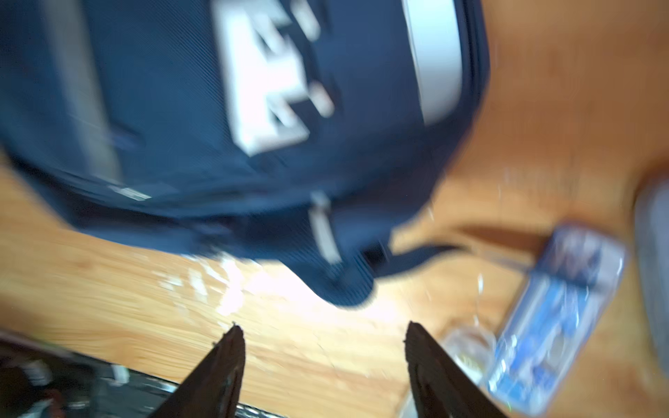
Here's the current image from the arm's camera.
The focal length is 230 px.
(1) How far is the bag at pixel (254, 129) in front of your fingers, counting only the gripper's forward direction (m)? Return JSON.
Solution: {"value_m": 0.141}
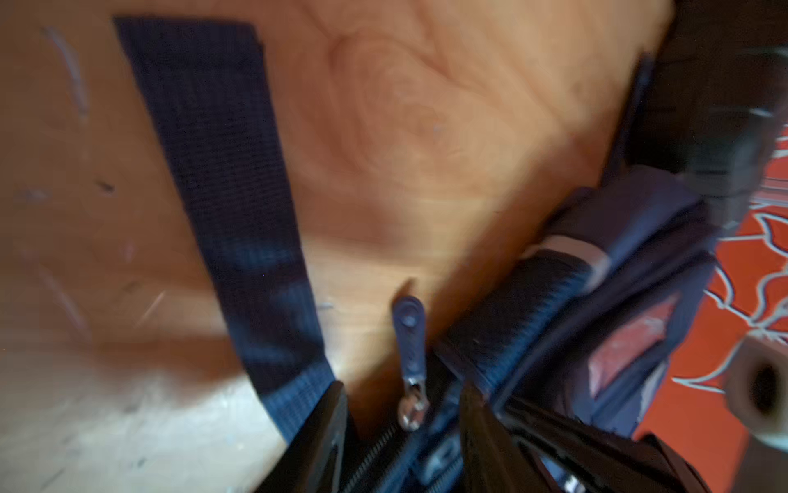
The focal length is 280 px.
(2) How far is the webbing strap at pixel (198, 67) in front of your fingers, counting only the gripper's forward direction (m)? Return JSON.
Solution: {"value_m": 0.009}
